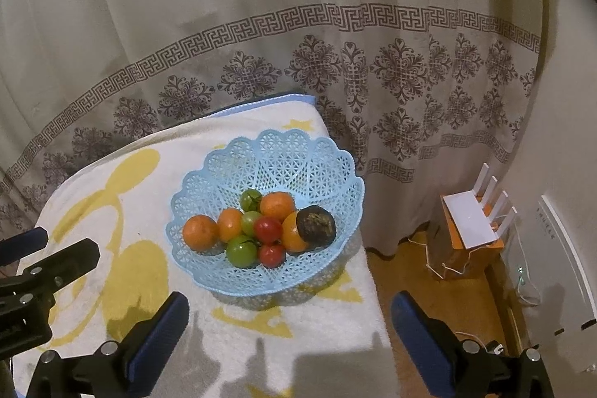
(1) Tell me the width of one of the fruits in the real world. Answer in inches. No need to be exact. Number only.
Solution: 1
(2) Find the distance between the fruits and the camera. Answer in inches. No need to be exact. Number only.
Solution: 10
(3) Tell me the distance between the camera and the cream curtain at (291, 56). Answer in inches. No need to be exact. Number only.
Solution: 18
